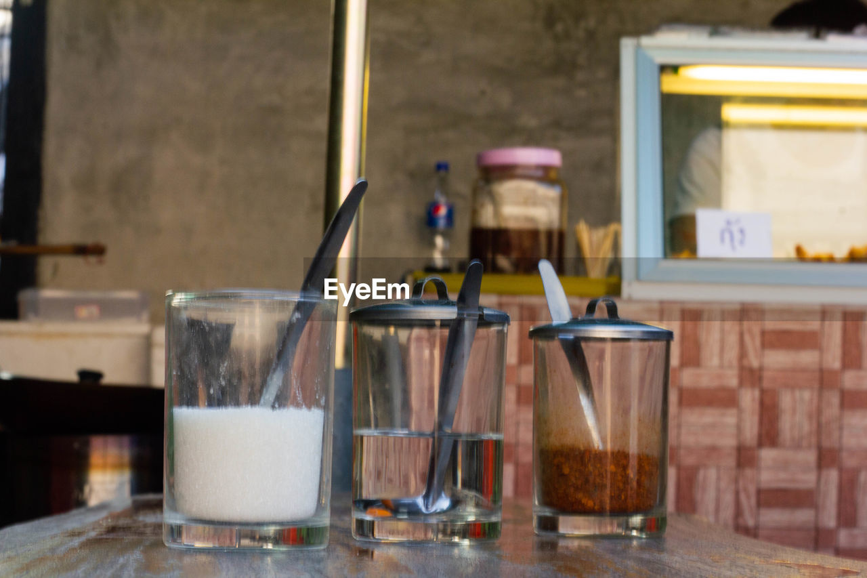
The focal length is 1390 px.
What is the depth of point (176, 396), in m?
0.607
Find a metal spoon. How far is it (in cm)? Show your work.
Pixel: (446, 400)
Endpoints: (423, 513), (477, 261)
Apparent span = √((477 − 423)² + (513 − 261)²) = 258 px
Actual span ≈ 11.4 cm
Distance = focal length × actual span / apparent span = 1390 × 11.4 / 258 = 61.4 cm
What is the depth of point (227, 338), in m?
0.595
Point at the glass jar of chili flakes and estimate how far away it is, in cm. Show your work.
Pixel: (599, 426)
Endpoints: (599, 534), (603, 297)
Apparent span = √((603 − 599)² + (534 − 297)²) = 237 px
Actual span ≈ 11.2 cm
Distance = focal length × actual span / apparent span = 1390 × 11.2 / 237 = 65.7 cm
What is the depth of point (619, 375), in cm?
66.1
